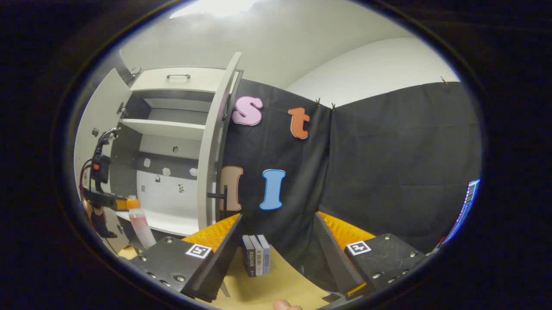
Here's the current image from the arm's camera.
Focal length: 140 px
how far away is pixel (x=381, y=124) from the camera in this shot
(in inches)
approx. 29.7 inches
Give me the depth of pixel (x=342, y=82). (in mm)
approx. 1190 millimetres
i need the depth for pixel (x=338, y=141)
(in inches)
approx. 41.6 inches
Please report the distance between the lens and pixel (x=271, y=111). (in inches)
approx. 36.6 inches
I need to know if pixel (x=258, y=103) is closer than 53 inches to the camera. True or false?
true
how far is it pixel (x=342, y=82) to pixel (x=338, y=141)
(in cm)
approx. 82.6 centimetres
